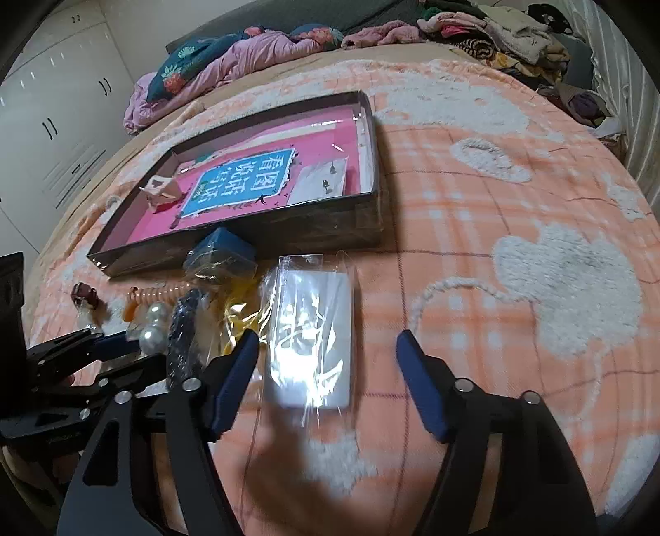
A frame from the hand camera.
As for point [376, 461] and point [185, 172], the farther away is point [185, 172].
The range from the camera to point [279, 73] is 75.0 centimeters.
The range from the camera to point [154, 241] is 15.4 centimeters.
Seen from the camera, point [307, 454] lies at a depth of 9.5 centimeters.
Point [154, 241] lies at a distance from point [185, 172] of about 21.4 centimeters.
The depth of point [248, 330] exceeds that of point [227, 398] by 4.0 centimeters.
